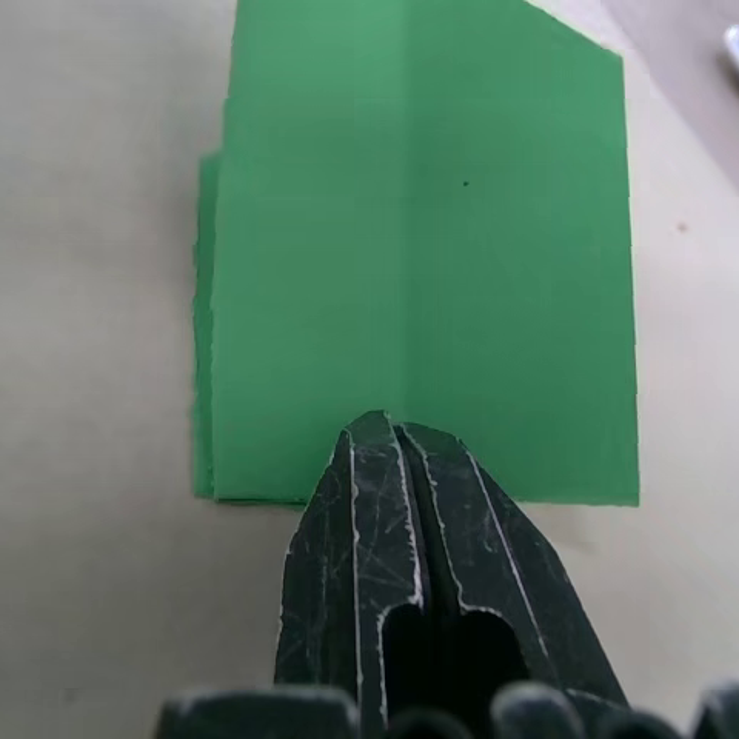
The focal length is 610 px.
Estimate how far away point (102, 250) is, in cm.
10.0
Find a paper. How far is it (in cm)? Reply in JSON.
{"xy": [421, 234], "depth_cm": 11.4}
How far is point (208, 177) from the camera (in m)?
0.114
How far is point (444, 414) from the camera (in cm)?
10.6
